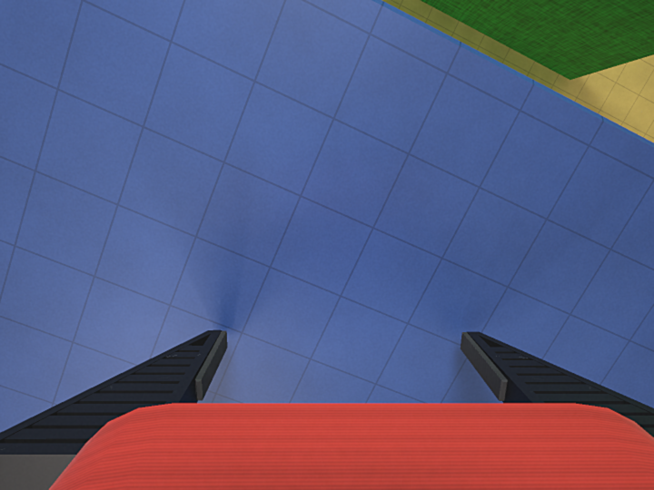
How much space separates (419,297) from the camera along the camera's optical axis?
0.127 m

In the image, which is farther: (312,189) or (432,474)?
(312,189)

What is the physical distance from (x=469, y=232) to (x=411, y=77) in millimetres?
52

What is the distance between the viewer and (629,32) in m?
0.566

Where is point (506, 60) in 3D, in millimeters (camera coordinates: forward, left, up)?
(770, -369, 381)

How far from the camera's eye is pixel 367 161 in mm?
116

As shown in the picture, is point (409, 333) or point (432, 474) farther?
point (409, 333)

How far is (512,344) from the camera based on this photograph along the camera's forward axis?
132 millimetres

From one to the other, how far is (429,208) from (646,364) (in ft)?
0.331

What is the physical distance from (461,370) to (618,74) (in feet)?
3.113

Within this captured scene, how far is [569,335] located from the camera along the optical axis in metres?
0.132

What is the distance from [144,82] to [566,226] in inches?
5.45

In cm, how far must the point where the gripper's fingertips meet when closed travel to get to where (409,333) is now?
2.3

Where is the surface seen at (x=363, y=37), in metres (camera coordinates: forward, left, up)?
(0.108, -0.011, 0.060)

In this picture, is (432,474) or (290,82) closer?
(432,474)

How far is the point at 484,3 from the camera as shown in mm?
655

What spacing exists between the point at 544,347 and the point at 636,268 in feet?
0.132

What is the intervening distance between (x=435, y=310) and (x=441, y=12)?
0.810 metres

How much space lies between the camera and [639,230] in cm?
12.4

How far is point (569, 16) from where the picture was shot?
1.938 feet

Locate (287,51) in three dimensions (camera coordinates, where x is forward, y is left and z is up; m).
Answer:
(0.108, 0.011, 0.056)

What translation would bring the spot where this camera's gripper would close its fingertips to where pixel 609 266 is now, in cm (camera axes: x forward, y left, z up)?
(0.2, -9.0, 2.4)

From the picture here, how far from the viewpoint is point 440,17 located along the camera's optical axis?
2.453ft
